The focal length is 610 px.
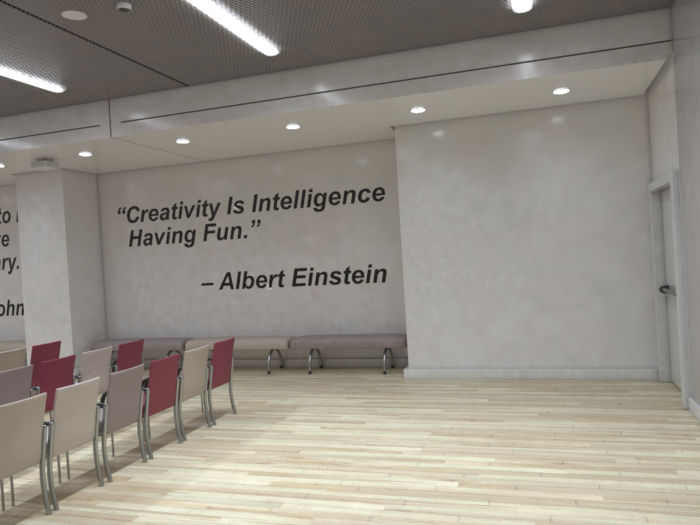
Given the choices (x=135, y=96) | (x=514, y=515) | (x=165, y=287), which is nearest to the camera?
(x=514, y=515)

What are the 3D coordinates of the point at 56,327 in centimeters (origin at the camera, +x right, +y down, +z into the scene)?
(-498, 109, 1028)

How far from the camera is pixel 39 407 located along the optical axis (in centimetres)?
428

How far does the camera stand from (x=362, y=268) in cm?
951

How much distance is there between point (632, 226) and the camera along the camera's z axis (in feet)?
24.7

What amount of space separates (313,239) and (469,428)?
4.69 m

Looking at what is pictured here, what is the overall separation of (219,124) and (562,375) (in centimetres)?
541

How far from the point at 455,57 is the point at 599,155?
2395 millimetres

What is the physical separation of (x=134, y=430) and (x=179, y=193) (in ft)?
16.3

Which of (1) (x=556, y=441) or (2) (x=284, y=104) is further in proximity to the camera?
(2) (x=284, y=104)

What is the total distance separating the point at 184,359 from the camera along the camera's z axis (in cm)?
603

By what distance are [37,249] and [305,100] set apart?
6007 millimetres

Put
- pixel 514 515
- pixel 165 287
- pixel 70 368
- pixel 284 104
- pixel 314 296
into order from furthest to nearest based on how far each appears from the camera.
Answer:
1. pixel 165 287
2. pixel 314 296
3. pixel 284 104
4. pixel 70 368
5. pixel 514 515

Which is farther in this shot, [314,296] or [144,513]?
[314,296]

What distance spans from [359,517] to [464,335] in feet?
14.8

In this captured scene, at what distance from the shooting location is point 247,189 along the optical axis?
1007 centimetres

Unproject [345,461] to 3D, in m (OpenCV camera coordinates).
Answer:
(-0.04, 1.68, 5.15)

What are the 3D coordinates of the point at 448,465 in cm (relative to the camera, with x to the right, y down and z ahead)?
(79, 163, 488)

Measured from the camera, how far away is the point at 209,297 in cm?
1034

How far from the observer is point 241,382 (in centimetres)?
884

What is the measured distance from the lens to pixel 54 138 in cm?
830

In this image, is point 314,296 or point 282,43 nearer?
point 282,43

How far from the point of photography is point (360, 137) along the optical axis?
899 cm
